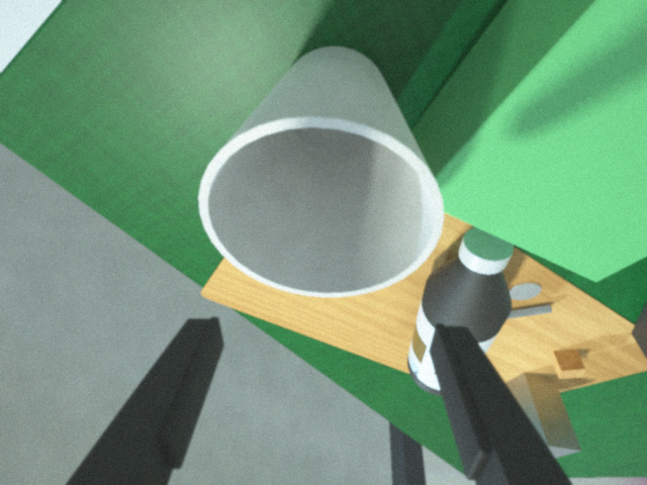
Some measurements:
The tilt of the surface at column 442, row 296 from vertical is 23°.
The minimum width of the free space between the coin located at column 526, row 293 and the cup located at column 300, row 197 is 19.2cm.
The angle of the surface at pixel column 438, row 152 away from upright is 0°.
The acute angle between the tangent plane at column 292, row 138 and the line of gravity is 9°.
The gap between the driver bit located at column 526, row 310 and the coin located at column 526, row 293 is 1.3cm.
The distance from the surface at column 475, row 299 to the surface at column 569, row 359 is 23.1cm.
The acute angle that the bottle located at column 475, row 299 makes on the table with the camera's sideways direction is 86°.
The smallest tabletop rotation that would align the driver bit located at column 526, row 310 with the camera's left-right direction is 26°.
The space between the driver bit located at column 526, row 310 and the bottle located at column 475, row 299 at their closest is 2.2cm.
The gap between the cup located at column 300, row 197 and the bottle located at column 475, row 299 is 7.9cm.
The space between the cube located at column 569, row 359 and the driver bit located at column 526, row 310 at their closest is 9.8cm.
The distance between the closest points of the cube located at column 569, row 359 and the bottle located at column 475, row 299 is 10.5cm.
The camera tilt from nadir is 47°.
